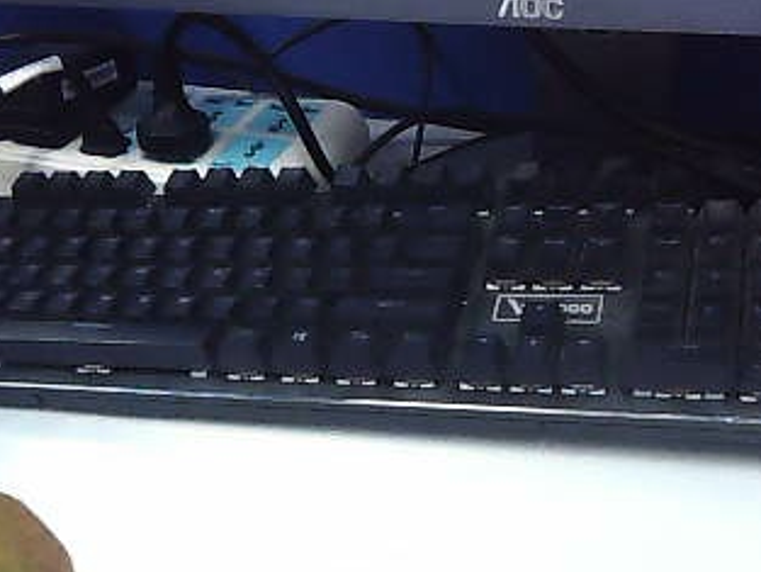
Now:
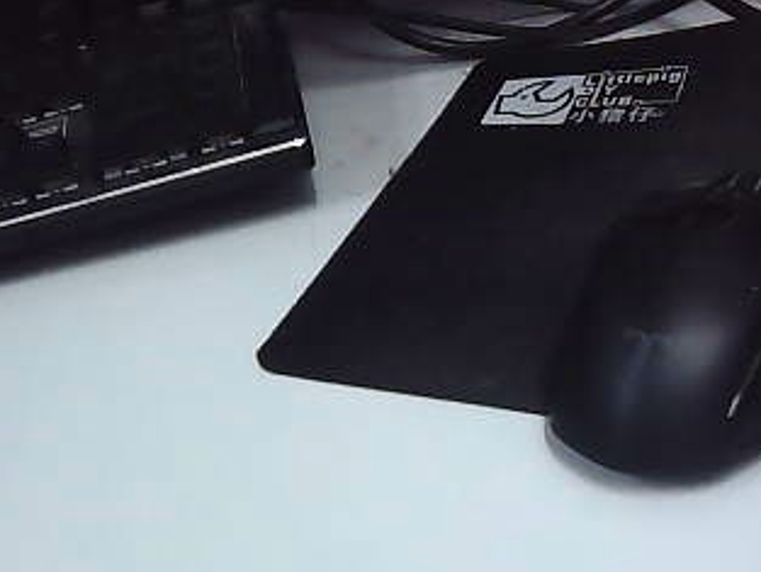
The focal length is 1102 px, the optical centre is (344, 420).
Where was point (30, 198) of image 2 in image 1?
[555, 390]
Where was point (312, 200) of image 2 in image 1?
out of view
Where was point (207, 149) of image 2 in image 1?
[747, 398]
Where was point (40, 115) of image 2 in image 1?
[581, 295]
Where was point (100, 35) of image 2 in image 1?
[659, 218]
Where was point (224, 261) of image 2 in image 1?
[727, 509]
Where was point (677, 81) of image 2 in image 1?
out of view
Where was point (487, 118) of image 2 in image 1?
out of view
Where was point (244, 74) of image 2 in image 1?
out of view
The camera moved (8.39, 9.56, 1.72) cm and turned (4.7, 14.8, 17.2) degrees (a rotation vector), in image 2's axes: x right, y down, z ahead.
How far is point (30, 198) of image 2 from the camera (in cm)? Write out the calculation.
Match in image 1: (555, 390)
Lens distortion: small
Without the rotation = (555, 390) rotated by (-4.7, -14.8, -17.2) degrees = (267, 461)
Shift in y = 461 − 198 = 263 px
Pixels from centre = 461 − 420 = 41 px
Depth = (focal length × move down − pixels from centre × move ahead) / shift = (1102 × 9.56 − 41 × 1.72) / 263 = (10535.12 − 70.52) / 263 = 10464.6 / 263 = 39.8 cm
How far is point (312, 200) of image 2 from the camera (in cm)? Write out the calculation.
Match in image 1: out of view, so can't triangulate
Estimated depth ≈ 41.6 cm
